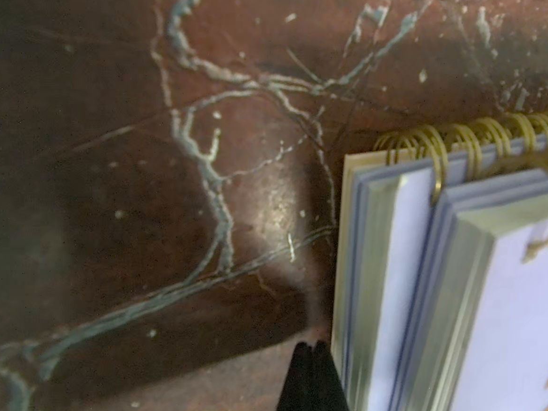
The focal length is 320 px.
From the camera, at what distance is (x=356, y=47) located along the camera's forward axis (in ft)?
0.240

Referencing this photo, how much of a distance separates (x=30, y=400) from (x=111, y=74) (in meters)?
0.077

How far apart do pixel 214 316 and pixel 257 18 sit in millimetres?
73

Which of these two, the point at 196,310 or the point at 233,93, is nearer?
the point at 233,93

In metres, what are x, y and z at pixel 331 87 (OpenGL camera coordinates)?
(0.015, 0.028, -0.076)

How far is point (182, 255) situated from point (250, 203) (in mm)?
21

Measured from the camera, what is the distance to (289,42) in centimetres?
6.8

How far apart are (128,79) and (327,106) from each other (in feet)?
0.145

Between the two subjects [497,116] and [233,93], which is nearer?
[233,93]

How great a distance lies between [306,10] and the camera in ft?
0.218

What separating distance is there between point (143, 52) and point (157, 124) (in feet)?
0.044

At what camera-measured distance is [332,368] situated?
0.274 ft

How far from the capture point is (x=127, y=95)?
6.5 cm

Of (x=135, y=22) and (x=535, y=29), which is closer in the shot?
(x=135, y=22)

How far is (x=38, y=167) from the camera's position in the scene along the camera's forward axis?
66mm

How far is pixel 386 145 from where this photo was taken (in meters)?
0.086

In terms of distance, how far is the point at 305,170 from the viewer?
0.274 ft

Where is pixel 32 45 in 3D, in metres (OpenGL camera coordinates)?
(-0.042, 0.026, -0.058)

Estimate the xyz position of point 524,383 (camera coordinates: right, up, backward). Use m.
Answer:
(0.066, -0.044, -0.081)

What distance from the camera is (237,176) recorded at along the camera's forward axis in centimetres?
7.9
